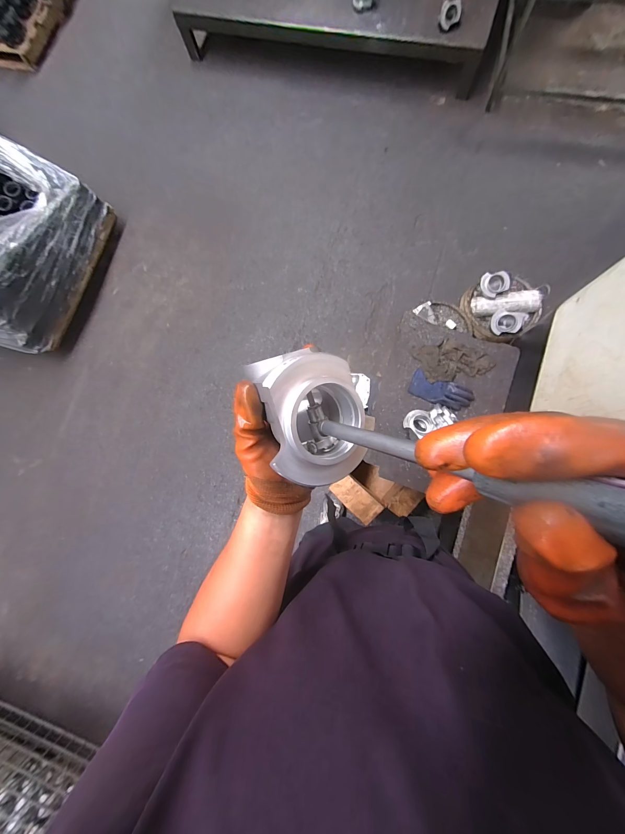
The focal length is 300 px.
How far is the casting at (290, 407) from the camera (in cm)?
28.0
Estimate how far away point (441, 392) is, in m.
1.121
